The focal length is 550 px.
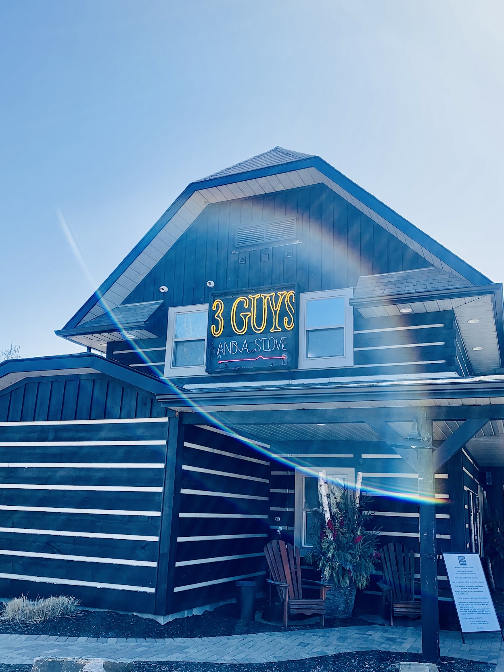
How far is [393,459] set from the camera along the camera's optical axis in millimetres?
10028

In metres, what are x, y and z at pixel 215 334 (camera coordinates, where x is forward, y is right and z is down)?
(10.74, -0.71, -0.03)

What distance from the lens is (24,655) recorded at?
19.4 ft

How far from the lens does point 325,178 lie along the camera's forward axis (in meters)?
10.8

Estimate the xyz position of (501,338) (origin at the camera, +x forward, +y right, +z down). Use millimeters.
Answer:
(10604, 4740, 58)

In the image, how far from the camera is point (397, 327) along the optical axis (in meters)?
9.63

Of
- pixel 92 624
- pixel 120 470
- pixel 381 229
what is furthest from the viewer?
pixel 381 229

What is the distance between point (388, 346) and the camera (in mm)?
9572

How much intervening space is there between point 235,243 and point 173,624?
23.2 feet

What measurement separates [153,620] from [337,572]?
120 inches

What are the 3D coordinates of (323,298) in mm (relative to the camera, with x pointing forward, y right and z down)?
(10299, 1319, -682)

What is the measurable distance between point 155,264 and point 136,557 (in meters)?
6.33

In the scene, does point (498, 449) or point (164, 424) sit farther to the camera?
point (498, 449)

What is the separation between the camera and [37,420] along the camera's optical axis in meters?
9.55

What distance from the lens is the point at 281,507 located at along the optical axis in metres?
11.2

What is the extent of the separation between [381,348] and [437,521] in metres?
3.12

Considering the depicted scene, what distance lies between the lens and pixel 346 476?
33.8 feet

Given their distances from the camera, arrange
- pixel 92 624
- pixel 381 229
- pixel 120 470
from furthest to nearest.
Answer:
1. pixel 381 229
2. pixel 120 470
3. pixel 92 624

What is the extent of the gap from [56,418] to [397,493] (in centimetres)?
612

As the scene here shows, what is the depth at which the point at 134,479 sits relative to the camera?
27.7 ft

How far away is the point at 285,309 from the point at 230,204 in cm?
292

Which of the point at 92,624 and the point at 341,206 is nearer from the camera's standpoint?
the point at 92,624

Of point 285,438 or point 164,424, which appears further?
point 285,438
